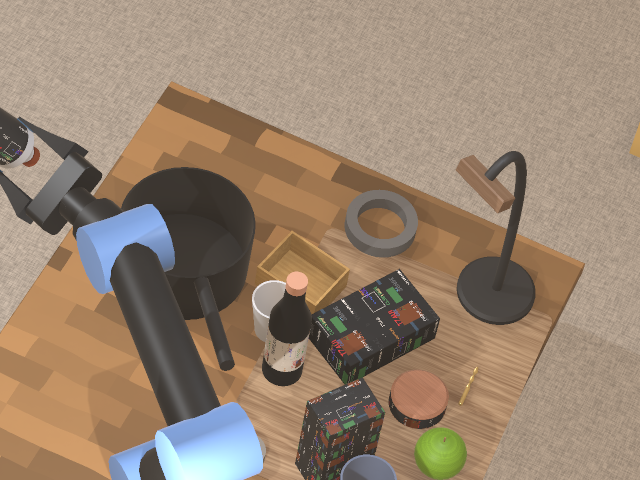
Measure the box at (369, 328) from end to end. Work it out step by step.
Real span ≈ 17.2 cm
Edge pixels: (321, 353), (424, 300)
Apparent span = √((424 − 321)² + (353 − 300)²) = 116 px
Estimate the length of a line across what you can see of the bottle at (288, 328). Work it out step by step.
Real span ≈ 6.0 cm
Edge pixels: (268, 325), (309, 332)
Apparent span = √((309 − 268)² + (332 − 325)²) = 42 px
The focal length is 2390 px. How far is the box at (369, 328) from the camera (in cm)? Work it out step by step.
Distance from the camera = focal length × real span / apparent span = 2390 × 17.2 / 116 = 354.4 cm
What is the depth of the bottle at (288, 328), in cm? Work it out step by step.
Distance from the camera = focal length × real span / apparent span = 2390 × 6.0 / 42 = 341.4 cm
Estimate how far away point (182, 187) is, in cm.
359.6
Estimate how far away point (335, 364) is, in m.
3.500
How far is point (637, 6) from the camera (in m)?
5.024
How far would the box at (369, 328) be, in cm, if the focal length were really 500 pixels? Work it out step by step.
Distance from the camera = focal length × real span / apparent span = 500 × 17.2 / 116 = 74.1 cm
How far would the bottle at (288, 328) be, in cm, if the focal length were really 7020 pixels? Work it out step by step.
Distance from the camera = focal length × real span / apparent span = 7020 × 6.0 / 42 = 1002.9 cm
